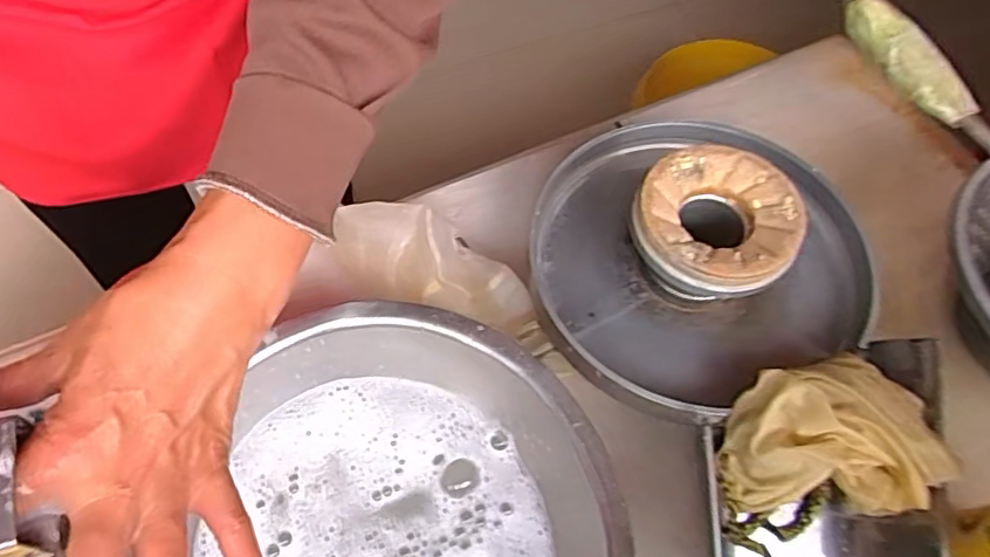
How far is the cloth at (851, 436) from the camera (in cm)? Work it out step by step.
Edge pixels: (716, 464), (957, 464)
True size ≈ 15.4 cm
Size in pixels = 957 - 716 = 241 px
Focal length ≈ 670 px
Depth = focal length · true size / size in pixels = 670 · 15.4 / 241 = 42.8 cm
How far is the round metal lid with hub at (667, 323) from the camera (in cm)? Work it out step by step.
Edge pixels: (528, 277), (876, 277)
True size ≈ 25.4 cm
Size in pixels = 876 - 528 = 348 px
Depth = focal length · true size / size in pixels = 670 · 25.4 / 348 = 48.9 cm
